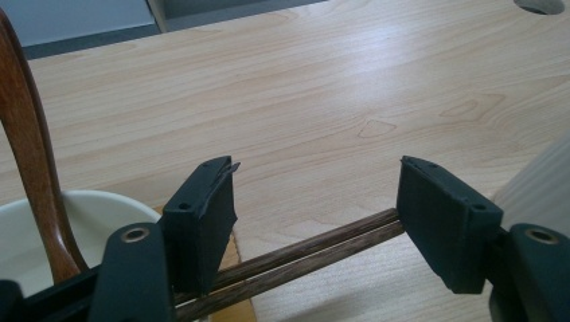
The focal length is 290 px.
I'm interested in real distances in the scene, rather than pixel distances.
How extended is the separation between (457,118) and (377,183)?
0.296 ft

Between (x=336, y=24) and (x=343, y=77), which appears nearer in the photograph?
(x=343, y=77)

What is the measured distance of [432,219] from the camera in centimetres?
8.2

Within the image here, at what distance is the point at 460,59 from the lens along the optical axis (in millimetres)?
261

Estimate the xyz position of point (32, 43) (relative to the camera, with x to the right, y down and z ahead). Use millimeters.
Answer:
(-1021, -474, 1169)

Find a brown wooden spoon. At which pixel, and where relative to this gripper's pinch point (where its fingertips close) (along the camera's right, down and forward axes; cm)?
(26, 134), offset (-10.7, -1.7, -0.4)

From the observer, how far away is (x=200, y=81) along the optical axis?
25.4 cm

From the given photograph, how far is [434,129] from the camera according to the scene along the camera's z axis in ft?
0.710

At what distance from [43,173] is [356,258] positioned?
0.152m

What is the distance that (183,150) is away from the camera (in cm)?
21.2

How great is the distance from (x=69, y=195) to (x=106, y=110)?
0.149 m

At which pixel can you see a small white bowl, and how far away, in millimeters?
(96,222), 119 millimeters

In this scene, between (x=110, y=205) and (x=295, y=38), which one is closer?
(x=110, y=205)

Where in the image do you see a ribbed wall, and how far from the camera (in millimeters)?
(537,181), 139 millimeters

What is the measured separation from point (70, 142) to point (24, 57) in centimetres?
12.6

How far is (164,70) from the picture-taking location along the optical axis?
264 mm

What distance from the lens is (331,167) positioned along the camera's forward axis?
0.200 meters

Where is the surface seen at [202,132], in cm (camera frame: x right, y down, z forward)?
(-6.3, -2.2, 22.2)

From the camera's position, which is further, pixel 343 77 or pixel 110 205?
pixel 343 77

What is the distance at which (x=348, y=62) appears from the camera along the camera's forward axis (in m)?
0.263
